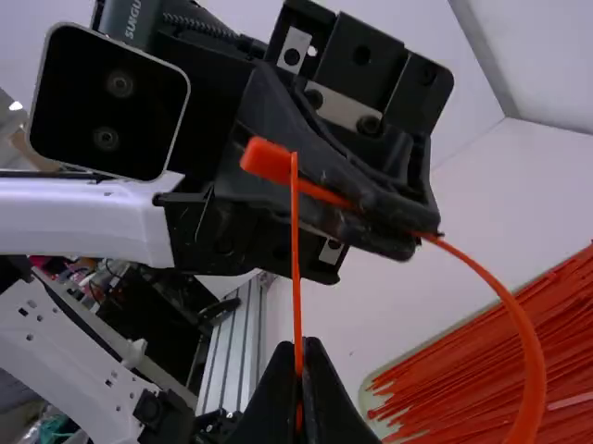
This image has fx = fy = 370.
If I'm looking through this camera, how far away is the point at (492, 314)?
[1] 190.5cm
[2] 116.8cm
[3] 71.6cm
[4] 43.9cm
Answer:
[4]
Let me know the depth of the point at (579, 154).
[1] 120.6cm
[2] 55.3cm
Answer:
[2]
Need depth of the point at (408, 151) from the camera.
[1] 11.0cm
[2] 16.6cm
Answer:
[1]
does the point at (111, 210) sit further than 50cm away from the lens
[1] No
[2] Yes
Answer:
[1]
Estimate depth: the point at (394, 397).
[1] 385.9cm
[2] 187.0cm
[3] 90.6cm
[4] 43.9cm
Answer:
[4]
